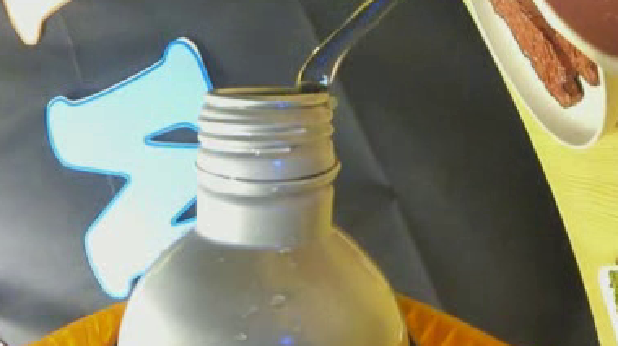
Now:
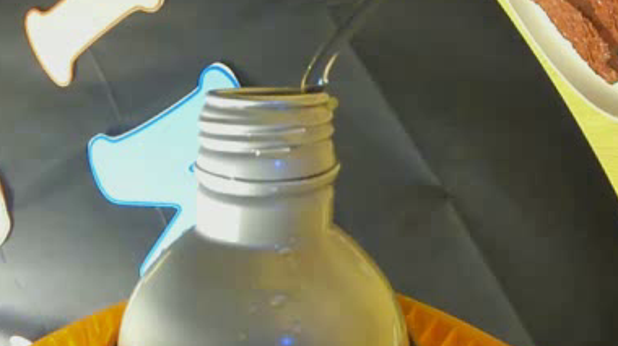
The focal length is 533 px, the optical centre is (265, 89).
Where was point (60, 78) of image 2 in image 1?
[28, 36]
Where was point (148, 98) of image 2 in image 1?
[112, 65]
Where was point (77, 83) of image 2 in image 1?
[44, 43]
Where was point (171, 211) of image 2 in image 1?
[121, 181]
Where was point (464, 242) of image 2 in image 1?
[401, 243]
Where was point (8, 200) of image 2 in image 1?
out of view
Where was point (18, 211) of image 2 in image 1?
out of view
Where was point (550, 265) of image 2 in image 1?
[484, 275]
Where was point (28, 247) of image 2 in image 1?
out of view
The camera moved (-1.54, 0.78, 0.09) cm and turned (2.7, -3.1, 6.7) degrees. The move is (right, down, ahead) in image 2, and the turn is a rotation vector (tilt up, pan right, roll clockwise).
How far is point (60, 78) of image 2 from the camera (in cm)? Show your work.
In image 1: (28, 36)
Lens distortion: too large to triangulate
Depth by eye ≈ 82.2 cm
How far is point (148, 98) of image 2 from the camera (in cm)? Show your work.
In image 1: (112, 65)
Lens distortion: small
With the camera's turn undone = (112, 65) rotated by (-2.7, 3.1, -6.7) degrees = (142, 106)
Disparity in y = 106 - 98 = 8 px, too small to triangulate
Depth by eye ≈ 74.3 cm
